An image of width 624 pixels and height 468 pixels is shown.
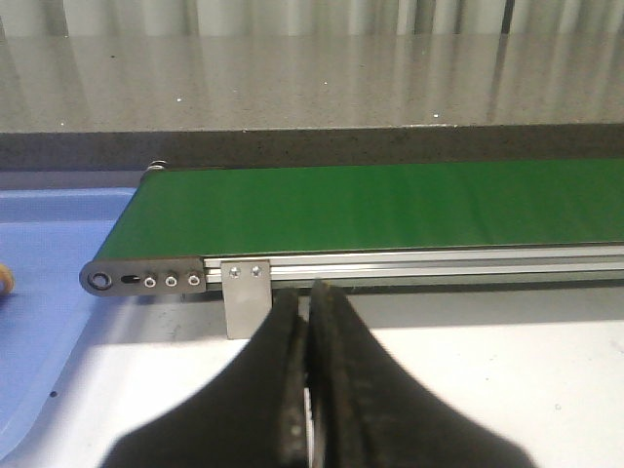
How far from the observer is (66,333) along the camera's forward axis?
1.160 feet

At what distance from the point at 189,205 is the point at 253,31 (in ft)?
2.637

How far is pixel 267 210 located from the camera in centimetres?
38.6

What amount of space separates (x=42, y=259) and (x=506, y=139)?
1.554 feet

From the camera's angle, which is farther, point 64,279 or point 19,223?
point 19,223

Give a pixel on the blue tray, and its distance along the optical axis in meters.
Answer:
(48,322), 0.370 meters

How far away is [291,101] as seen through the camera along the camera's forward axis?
0.580 m

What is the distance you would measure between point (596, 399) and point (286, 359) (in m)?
0.307

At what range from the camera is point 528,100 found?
0.576m

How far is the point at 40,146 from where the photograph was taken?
1.601 ft

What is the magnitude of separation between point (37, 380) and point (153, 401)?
0.078 meters

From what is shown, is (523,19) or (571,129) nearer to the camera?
(571,129)

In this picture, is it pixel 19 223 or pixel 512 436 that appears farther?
pixel 19 223

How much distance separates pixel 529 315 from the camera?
0.379 meters

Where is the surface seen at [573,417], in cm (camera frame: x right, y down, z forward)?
(16.0, 12.6, 29.6)

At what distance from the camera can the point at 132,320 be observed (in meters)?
0.373

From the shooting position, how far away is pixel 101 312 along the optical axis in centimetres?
38.0

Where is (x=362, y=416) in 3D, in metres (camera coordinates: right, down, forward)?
(0.007, 0.028, 0.065)
